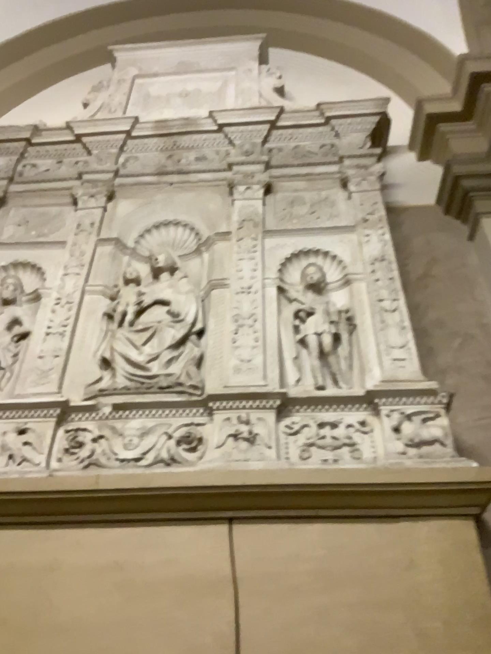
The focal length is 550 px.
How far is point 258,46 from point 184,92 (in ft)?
2.19

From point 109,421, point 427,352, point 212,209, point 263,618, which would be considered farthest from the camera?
point 212,209

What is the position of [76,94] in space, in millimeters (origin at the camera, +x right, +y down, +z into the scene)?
(-1077, -1466, 3504)

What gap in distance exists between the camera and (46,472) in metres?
1.80

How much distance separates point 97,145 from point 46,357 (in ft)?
4.63

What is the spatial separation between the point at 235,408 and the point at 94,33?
3306 millimetres

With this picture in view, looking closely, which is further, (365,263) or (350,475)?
(365,263)

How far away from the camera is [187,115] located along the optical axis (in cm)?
305

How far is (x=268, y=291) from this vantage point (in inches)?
92.1

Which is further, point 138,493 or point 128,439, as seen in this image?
point 128,439

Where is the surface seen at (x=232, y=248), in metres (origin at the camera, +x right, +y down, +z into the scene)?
(-0.06, -0.36, 2.53)

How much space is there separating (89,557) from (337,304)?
1.32 metres

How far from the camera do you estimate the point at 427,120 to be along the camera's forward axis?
2.98m

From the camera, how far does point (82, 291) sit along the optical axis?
2408mm

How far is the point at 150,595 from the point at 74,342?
3.46ft

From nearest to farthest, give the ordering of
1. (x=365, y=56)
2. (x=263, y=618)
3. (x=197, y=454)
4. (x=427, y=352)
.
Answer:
(x=263, y=618)
(x=197, y=454)
(x=427, y=352)
(x=365, y=56)

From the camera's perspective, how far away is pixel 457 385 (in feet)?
7.14

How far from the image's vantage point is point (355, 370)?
6.84ft

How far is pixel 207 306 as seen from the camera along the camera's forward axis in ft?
7.62

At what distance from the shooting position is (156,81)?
11.2 ft

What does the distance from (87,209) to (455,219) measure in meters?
1.84

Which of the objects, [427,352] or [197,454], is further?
[427,352]

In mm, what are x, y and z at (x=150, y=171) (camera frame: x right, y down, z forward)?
(-505, -815, 2916)
